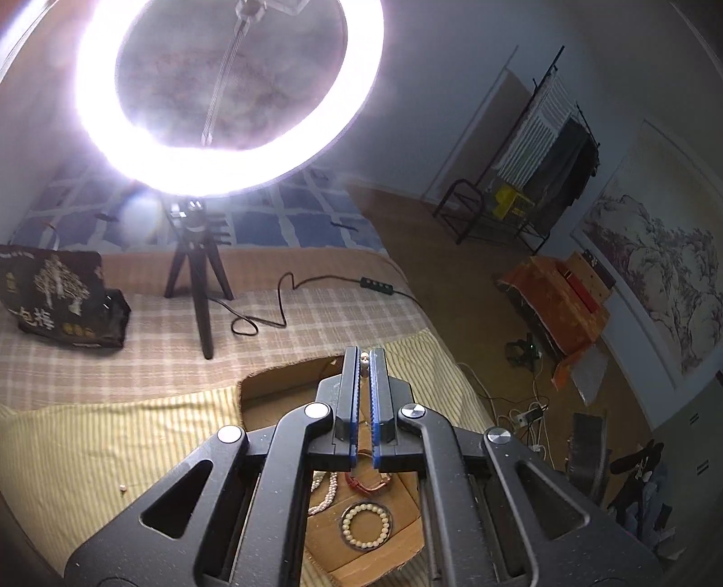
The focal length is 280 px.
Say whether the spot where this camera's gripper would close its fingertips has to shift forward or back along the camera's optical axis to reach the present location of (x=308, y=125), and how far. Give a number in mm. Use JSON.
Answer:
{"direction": "forward", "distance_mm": 88}

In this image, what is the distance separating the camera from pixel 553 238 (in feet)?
8.77

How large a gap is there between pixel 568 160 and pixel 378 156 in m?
1.49

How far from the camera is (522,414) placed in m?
0.89

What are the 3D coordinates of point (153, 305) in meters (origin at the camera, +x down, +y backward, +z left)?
(0.031, -0.329, 0.310)

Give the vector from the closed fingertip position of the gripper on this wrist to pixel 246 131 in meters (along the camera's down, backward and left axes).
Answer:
(-0.168, -0.070, 0.100)

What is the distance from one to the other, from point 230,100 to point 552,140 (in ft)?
7.52

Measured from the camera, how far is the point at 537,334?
144.6 cm

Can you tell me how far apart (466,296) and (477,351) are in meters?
0.37

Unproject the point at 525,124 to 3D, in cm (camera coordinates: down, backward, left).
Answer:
(-105.8, -138.3, -107.4)

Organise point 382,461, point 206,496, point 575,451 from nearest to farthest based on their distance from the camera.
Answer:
point 206,496
point 382,461
point 575,451

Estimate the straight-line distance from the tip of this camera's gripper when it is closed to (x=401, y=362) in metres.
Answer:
0.34

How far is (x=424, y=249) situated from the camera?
62.22 inches

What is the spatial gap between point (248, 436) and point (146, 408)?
0.959 feet

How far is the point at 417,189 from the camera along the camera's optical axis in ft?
6.84

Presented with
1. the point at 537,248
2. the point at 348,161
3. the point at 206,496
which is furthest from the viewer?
the point at 537,248

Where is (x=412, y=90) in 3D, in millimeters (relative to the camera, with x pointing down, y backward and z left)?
(-1208, -1409, -313)

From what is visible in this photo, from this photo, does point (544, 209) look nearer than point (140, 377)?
No

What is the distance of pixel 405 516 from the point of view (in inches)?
10.33

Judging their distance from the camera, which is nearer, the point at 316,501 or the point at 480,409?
the point at 316,501

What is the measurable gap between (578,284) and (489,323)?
2.707 ft

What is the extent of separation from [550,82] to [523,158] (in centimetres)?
63.7

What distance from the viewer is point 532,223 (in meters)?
2.22

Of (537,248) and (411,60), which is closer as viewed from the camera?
(411,60)

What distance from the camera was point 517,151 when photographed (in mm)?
1544

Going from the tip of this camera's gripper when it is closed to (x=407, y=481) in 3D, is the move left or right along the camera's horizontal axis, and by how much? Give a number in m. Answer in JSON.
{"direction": "right", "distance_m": 0.059}

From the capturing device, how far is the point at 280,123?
0.21 meters
